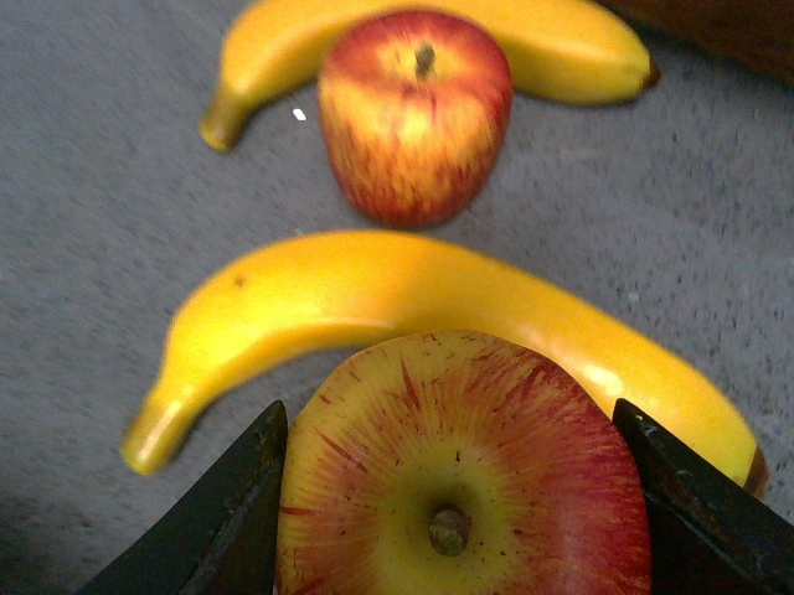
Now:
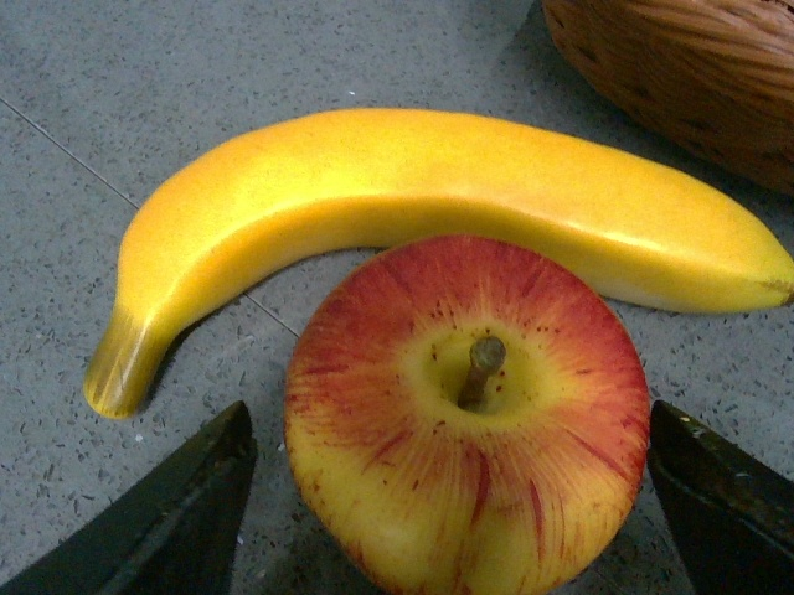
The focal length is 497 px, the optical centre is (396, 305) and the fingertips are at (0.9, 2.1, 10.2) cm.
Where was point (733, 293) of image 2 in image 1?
[606, 75]
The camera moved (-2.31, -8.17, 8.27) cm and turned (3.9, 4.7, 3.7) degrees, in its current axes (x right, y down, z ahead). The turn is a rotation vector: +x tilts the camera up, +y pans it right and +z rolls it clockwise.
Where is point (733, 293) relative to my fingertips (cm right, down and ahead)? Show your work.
Match in image 1: (606, 75)
Lens distortion: small
With the camera's turn undone = (606, 75) rotated by (-3.9, -4.7, -3.7) degrees = (541, 110)
Disparity in x = 541 - 733 = -192 px
Pixels from centre = 541 - 396 = 145 px
Depth = (focal length * move right - pixels from centre * move ahead) / disparity = (497 * (-2.31) - 145 * 8.27) / (-192) = (-1148.07 - 1199.15) / (-192) = -2347.22 / (-192) = 12.2 cm
Right of the camera = (x - centre x) * depth / focal length = (733 - 396) * 12.2 / 497 = 8.3 cm
Down from the camera = (y - centre y) * depth / focal length = (293 - 305) * 12.2 / 497 = -0.3 cm
From the fingertips = (right, down, depth) - fingertips = (8.3, -0.3, 12.2) - (0.9, 2.1, 10.2) = (7.4, -2.4, 2.0) cm
Would closing now pinch that exact spot? no
